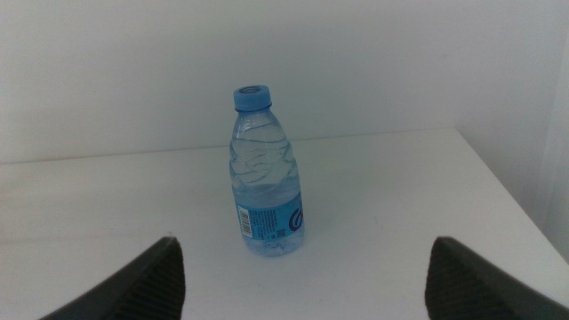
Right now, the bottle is 238 mm from the gripper tips.
